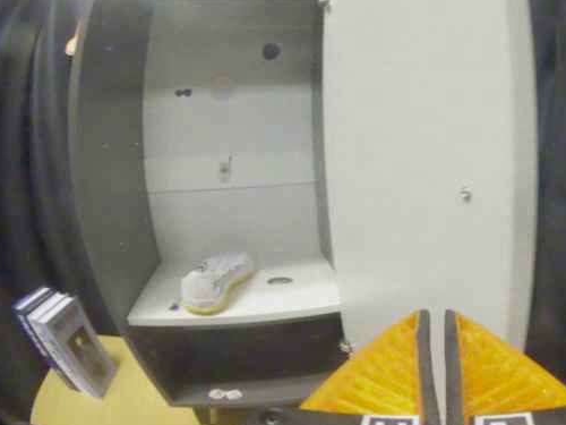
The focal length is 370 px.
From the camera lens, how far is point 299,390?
59.7 cm

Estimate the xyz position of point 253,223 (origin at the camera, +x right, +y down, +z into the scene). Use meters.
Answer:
(-0.063, 0.027, 0.767)

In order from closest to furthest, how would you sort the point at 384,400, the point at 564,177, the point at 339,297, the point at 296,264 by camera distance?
the point at 384,400 → the point at 339,297 → the point at 296,264 → the point at 564,177

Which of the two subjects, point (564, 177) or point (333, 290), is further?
point (564, 177)

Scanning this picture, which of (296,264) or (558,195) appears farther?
(558,195)

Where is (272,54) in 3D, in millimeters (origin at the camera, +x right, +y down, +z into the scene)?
(-44, -357, 704)

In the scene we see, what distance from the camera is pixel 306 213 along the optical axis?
77.4 centimetres

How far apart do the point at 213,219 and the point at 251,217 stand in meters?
0.081

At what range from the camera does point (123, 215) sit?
0.582 metres

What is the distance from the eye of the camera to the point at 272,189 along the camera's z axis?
0.755 metres

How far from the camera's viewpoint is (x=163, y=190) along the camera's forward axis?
73.1 cm

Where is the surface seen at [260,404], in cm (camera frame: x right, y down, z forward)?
(-7.6, 36.9, 56.5)

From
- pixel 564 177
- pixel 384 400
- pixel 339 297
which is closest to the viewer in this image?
pixel 384 400

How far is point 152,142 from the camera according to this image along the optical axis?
2.333ft

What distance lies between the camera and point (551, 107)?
798 mm

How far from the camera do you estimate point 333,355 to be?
0.694m

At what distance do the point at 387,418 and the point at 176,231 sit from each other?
723mm

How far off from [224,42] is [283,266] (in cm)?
51.0

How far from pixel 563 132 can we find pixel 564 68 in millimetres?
221

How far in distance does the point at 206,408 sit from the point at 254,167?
0.528 meters

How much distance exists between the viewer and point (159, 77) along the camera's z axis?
689 millimetres

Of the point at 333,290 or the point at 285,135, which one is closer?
the point at 333,290

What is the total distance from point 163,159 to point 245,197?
0.190 m
